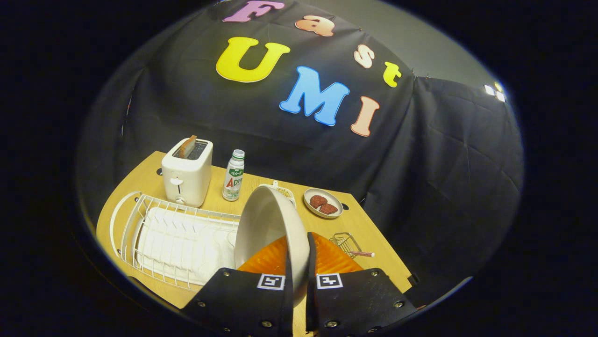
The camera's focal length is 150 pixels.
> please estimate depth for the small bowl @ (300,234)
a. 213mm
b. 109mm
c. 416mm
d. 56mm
b
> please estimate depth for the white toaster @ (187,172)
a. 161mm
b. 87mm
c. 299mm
c
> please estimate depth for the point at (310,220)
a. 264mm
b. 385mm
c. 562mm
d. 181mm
c
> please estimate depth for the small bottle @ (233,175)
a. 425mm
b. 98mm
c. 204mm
a
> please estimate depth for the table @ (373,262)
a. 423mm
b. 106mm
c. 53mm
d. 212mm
a
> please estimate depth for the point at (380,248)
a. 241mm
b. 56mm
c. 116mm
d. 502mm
d
